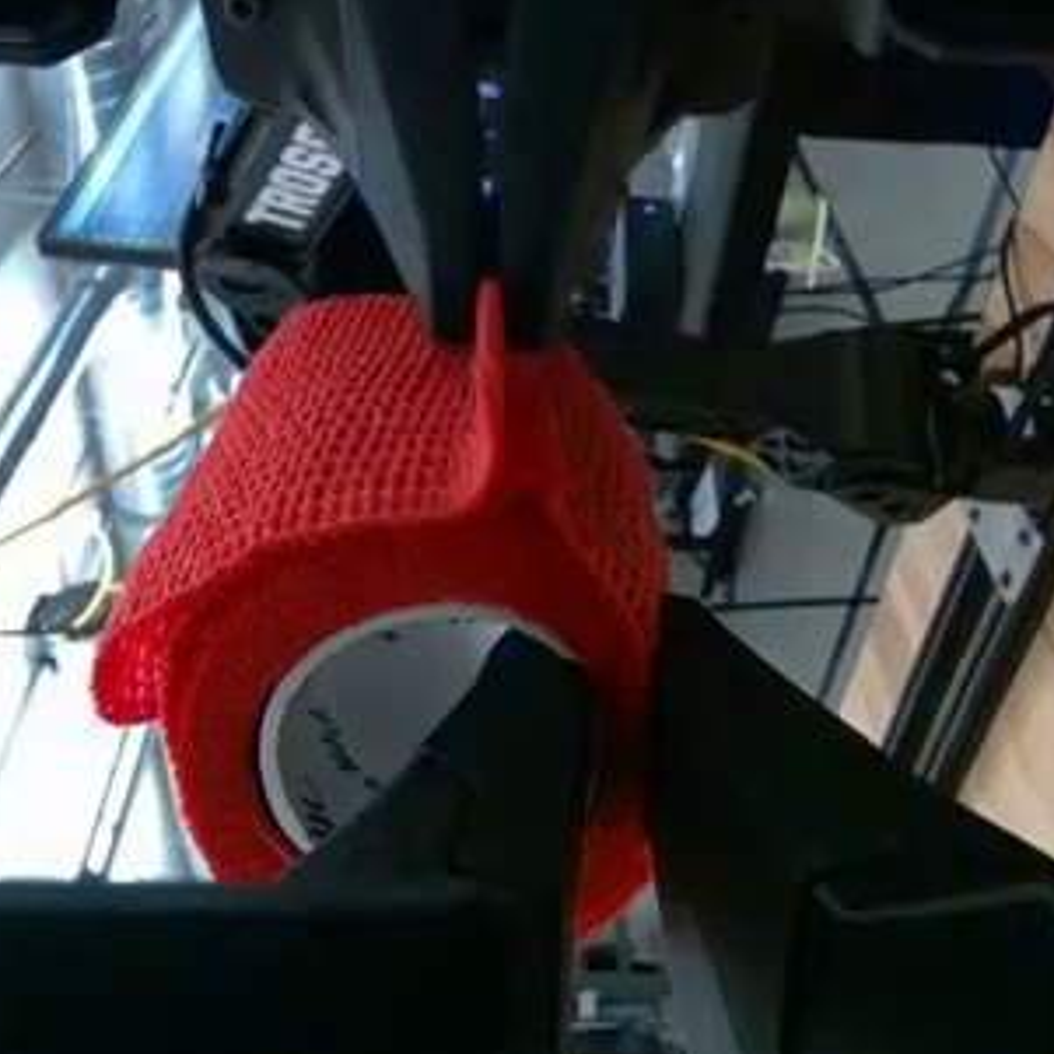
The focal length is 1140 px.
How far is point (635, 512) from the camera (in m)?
0.099
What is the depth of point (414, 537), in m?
0.087
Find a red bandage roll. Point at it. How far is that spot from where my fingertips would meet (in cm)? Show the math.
Where the fingertips would meet: at (618, 657), depth: about 11.0 cm
Red bandage roll: at (421, 481), depth: about 9.0 cm
Ahead = object depth - fingertip depth = 9.0 - 11.0 = -2.0 cm
Right of the fingertips: about -1.7 cm
Down from the fingertips: about -1.7 cm
Distance = sqrt(ahead^2 + right^2 + down^2) = sqrt((-2.0)^2 + (-1.7)^2 + (-1.7)^2) = 3.1 cm
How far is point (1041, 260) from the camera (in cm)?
64.7
